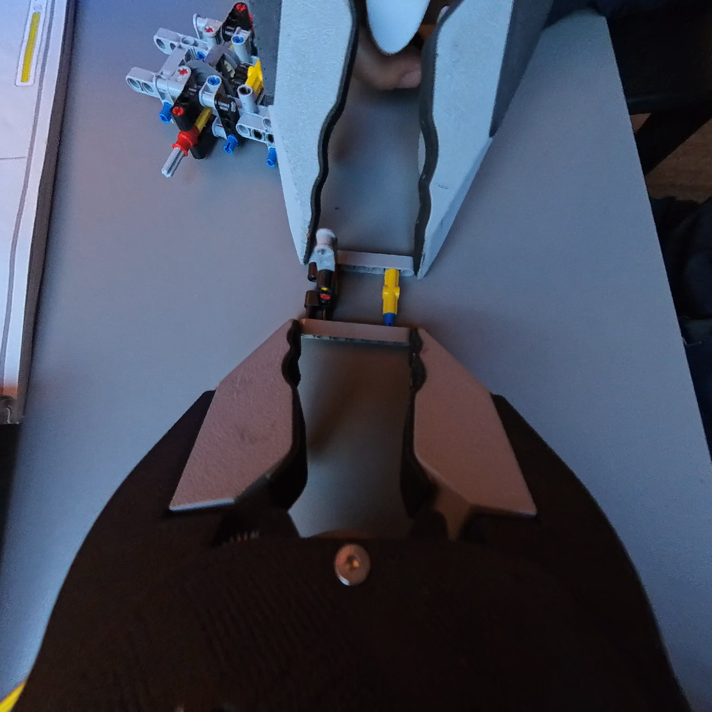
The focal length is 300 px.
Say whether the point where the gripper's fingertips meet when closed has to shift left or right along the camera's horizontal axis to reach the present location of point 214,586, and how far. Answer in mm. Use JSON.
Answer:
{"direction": "left", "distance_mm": 22}

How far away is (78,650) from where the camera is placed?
4.4 centimetres

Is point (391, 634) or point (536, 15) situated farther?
point (536, 15)

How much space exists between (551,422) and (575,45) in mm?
255

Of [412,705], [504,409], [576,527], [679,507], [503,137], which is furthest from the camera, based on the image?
[503,137]

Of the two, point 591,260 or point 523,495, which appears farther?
point 591,260

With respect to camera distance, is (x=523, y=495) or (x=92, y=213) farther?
(x=92, y=213)

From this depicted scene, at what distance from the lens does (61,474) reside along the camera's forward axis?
133 millimetres

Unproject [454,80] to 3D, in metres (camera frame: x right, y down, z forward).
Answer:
(0.036, -0.102, 0.110)

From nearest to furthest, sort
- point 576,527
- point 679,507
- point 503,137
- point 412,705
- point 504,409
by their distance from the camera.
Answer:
point 412,705
point 576,527
point 504,409
point 679,507
point 503,137

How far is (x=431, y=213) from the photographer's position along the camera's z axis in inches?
5.28

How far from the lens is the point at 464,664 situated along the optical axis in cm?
4.0

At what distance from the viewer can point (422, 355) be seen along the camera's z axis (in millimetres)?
108

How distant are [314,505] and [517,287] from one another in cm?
15.3

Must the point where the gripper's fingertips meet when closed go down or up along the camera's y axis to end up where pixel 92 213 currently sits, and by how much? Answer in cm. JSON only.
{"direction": "up", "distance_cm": 6.2}

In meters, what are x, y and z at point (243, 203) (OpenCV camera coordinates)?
(-0.063, -0.085, 0.167)

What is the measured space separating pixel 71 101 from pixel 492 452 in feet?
0.935

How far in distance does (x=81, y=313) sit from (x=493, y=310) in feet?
0.692

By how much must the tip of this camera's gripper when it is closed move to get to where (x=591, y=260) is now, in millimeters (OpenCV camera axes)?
(133, -39, 16)

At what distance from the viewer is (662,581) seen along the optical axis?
5.32 inches

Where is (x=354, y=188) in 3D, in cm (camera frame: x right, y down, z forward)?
(-0.1, -9.6, 17.2)

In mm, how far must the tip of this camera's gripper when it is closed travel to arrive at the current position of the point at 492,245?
92

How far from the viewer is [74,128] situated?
0.565ft

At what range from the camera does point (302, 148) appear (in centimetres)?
12.2

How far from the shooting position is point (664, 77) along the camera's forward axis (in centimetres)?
23.0

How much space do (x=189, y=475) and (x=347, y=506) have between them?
0.087m

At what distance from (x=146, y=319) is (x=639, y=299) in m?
0.262
